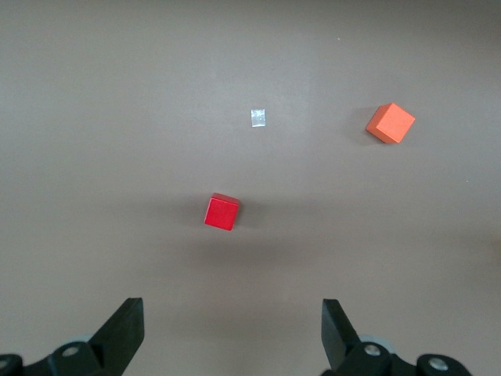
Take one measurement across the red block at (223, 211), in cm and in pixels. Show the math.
True span ≈ 4.8 cm
Edges: (208, 207), (235, 215)
Span in pixels = √((235 - 208)² + (215 - 207)²) = 28 px
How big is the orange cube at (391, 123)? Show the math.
True span ≈ 6.3 cm
Edges: (375, 113), (405, 133)
Span in pixels = √((405 - 375)² + (133 - 113)²) = 36 px
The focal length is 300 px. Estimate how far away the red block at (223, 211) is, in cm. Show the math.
Depth = focal length · true span / span in pixels = 300 · 4.8 / 28 = 51.4 cm
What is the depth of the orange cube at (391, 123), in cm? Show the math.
Depth = focal length · true span / span in pixels = 300 · 6.3 / 36 = 52.5 cm
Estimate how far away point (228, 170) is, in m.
0.560
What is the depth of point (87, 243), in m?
0.575
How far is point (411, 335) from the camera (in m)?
0.617
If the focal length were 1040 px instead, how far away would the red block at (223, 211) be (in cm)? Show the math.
Depth = focal length · true span / span in pixels = 1040 · 4.8 / 28 = 178.3 cm
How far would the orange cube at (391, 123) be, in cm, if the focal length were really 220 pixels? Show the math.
Depth = focal length · true span / span in pixels = 220 · 6.3 / 36 = 38.5 cm
